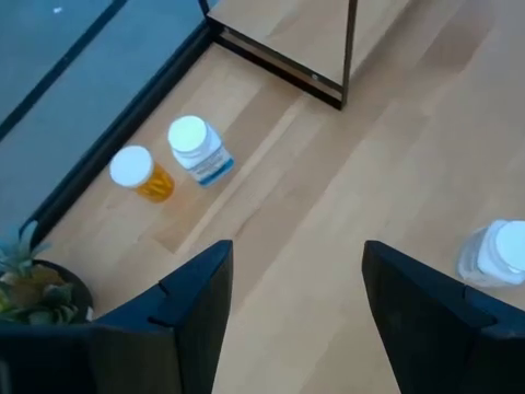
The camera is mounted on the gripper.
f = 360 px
Which side of the white bottle at (200, 153) needs a block so the potted plant can't slide sideways into it, right or left, from the camera's view?
Answer: left
If the wrist camera were rolled a half turn about its viewing axis before the shot, which side of the potted plant would the white cap at (132, 160) appear on, left or right?
Answer: left
Suppose you tipped the photo onto its side so its top edge faced right. Which of the white cap at (132, 160) or the potted plant would sit nearer the left edge?
Answer: the potted plant
Sorting by position in the frame with the lowest in the image listed first, which of the white bottle at (200, 153) or the potted plant comes first?
Answer: the potted plant
Which way, right or left, should you tell someone standing behind the camera and facing the same way to turn so the white cap at (132, 160) is straight ahead?
Answer: left
